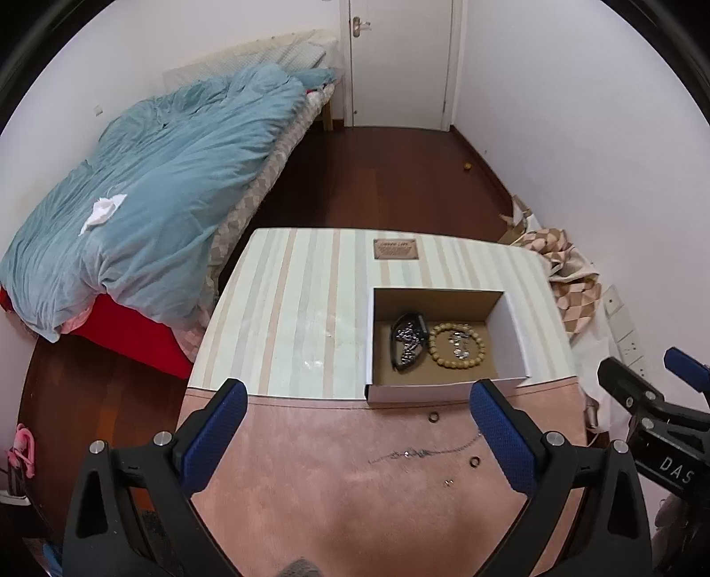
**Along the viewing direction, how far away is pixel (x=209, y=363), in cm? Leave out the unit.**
33.2

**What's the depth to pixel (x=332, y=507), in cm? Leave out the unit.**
23.3

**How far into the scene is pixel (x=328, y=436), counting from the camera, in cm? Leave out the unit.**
28.3

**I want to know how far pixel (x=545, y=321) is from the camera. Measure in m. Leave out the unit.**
0.364

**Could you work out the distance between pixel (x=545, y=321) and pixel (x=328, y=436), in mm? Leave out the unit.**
367

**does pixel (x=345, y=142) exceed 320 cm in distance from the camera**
no

